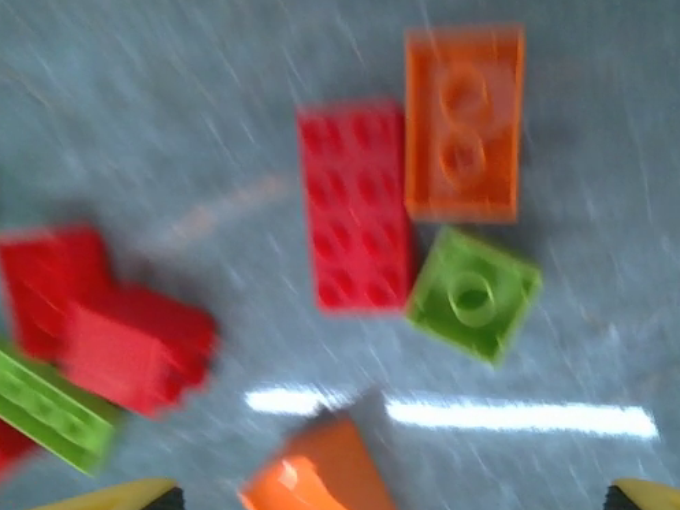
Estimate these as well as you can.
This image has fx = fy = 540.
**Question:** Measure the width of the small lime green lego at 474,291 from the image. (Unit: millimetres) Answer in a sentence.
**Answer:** I'd put it at 33mm.

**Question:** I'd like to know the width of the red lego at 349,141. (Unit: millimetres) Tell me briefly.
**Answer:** Just about 31mm.

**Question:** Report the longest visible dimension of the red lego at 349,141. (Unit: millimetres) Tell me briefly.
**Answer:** around 63mm

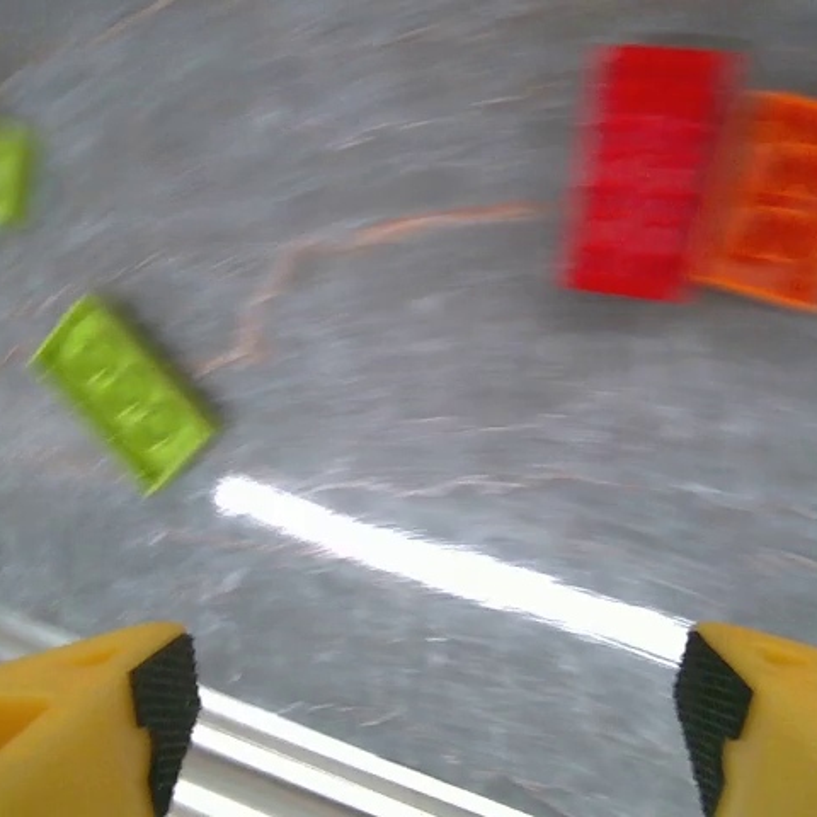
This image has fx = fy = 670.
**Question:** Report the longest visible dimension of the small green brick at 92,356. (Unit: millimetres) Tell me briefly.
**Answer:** around 65mm

